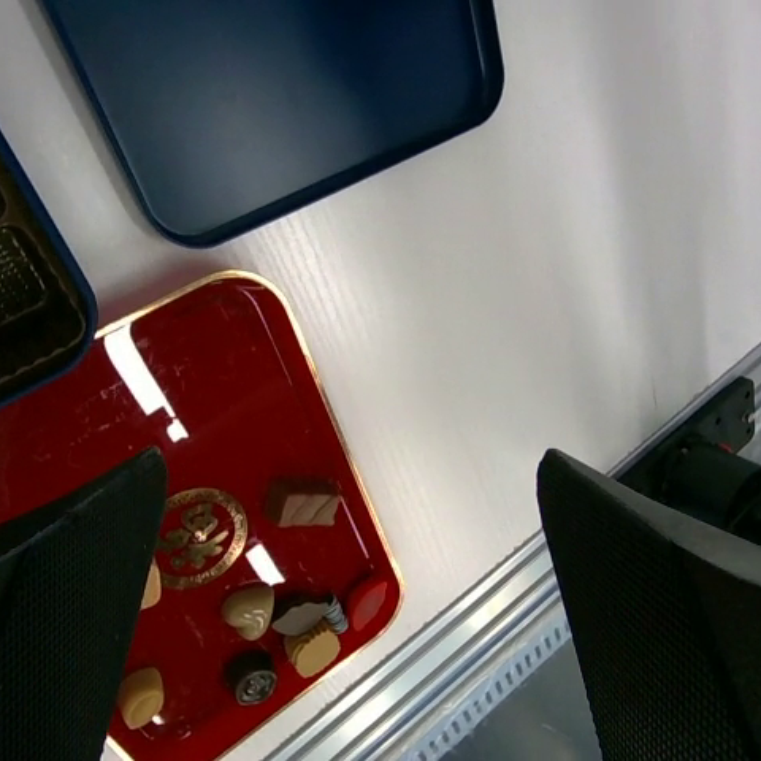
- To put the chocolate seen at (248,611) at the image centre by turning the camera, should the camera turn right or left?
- left
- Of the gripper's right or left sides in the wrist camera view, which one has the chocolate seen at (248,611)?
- left
